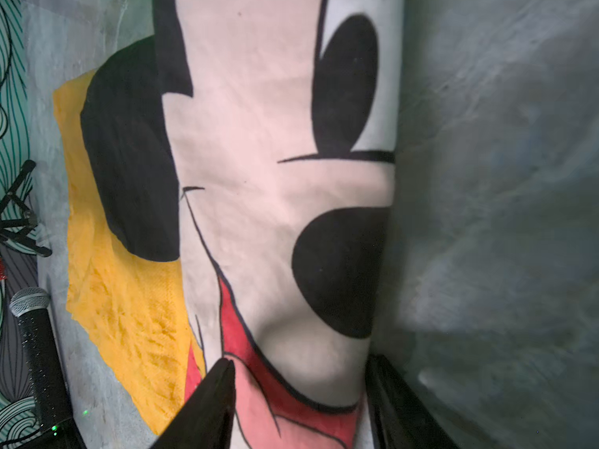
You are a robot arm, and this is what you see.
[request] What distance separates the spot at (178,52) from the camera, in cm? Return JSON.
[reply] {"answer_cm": 10}
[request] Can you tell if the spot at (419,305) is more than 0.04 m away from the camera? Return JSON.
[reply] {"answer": true}
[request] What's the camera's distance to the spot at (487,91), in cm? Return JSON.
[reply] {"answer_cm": 7}
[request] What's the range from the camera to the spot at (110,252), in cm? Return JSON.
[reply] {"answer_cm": 22}
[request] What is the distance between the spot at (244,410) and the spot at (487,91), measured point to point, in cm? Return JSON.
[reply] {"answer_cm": 13}
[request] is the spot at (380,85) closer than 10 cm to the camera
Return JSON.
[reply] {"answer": true}
